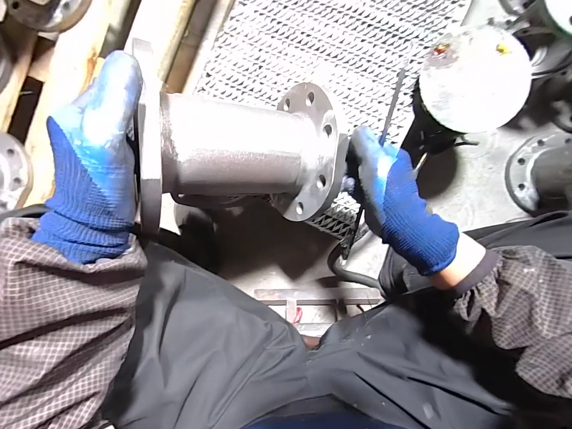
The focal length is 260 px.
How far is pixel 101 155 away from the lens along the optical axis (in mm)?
172

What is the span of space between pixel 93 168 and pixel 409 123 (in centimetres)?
46.1

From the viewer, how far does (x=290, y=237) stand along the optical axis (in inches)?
29.90

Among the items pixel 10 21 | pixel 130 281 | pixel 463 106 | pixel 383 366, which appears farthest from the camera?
pixel 10 21

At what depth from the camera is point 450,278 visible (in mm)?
238

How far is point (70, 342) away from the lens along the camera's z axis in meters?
0.191

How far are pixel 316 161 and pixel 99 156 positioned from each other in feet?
0.761

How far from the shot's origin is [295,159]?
1.053ft

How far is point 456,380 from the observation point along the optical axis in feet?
0.906

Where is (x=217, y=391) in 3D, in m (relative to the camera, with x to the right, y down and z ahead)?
(-0.077, 0.199, 0.293)

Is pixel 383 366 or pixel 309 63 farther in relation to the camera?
pixel 309 63

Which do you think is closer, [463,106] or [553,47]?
[463,106]

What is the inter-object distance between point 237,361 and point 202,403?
5.3 centimetres

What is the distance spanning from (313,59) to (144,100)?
1.215 ft

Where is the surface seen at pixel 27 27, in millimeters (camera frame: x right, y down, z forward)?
(-525, -381, 527)

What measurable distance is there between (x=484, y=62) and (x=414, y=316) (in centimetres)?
40.8

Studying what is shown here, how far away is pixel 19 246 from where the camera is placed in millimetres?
161

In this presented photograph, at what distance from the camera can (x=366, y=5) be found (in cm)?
46.2

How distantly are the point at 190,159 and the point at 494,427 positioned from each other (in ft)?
1.359

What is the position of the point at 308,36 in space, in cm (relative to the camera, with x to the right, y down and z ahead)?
(4.1, -32.5, 47.4)

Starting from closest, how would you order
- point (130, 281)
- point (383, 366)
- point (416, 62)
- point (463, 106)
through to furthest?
point (130, 281) → point (383, 366) → point (463, 106) → point (416, 62)

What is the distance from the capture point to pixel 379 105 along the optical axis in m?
0.466

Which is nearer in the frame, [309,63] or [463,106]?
[463,106]
